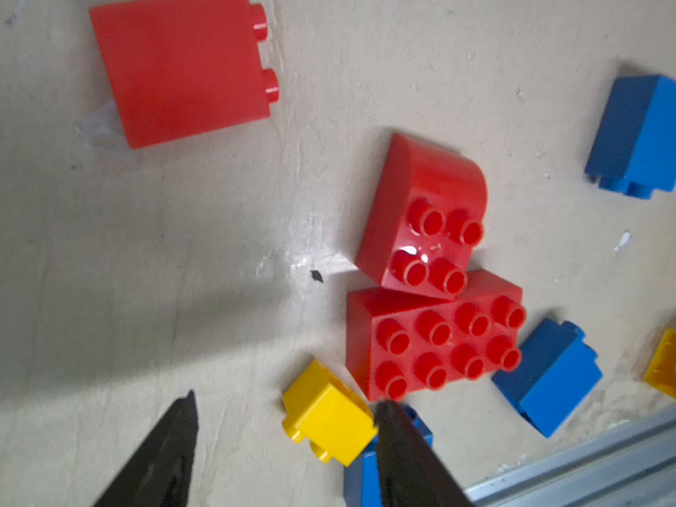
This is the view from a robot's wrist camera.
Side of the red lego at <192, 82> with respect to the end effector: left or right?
Hmm, left.
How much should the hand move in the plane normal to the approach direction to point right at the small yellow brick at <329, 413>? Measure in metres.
Move 0.015 metres right and 0.029 metres down.
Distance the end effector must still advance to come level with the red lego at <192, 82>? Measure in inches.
1.5 inches ahead.
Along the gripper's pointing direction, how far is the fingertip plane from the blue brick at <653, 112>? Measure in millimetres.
Roughly 80 millimetres.
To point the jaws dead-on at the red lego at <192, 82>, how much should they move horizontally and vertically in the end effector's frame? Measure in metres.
You'd move 0.024 metres left and 0.074 metres up.
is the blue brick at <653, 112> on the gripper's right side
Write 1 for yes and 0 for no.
1
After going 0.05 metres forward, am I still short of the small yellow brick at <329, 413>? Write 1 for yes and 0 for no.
0
